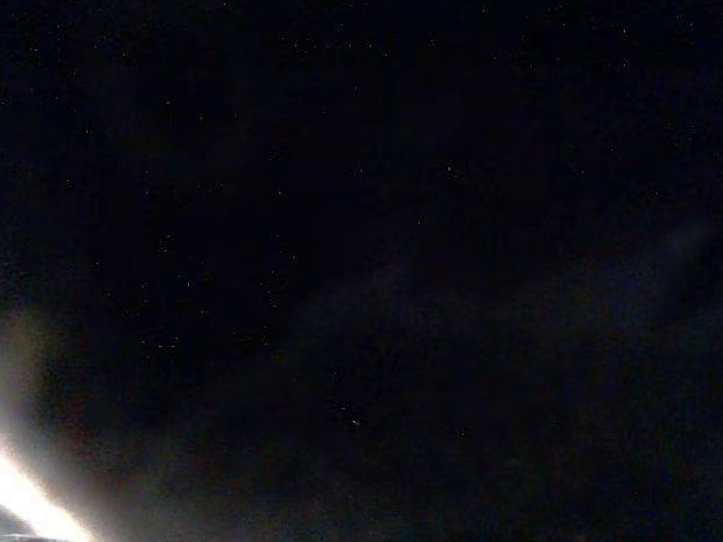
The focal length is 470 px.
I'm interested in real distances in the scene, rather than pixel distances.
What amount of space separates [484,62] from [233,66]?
0.028 meters

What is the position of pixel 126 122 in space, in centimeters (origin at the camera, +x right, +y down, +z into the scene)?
(-2.5, -1.6, 4.9)

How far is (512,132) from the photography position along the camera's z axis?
0.053m

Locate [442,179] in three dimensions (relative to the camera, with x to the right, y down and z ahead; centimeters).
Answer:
(0.9, -1.1, 5.5)

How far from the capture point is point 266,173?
5.3cm

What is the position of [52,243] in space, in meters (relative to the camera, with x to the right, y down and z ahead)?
(-0.035, -0.003, 0.052)

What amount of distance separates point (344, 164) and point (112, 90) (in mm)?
25

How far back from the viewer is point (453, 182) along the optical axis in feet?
0.180

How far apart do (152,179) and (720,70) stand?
0.218ft

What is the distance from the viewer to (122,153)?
0.168ft

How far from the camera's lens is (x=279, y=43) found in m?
0.050

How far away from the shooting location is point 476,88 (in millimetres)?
52

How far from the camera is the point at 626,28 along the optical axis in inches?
2.05

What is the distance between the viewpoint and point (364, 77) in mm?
51

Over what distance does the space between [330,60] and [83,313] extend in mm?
41

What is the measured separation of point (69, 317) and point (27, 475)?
18 mm

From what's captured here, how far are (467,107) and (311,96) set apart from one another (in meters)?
0.018

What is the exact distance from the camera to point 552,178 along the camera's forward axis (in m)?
0.055
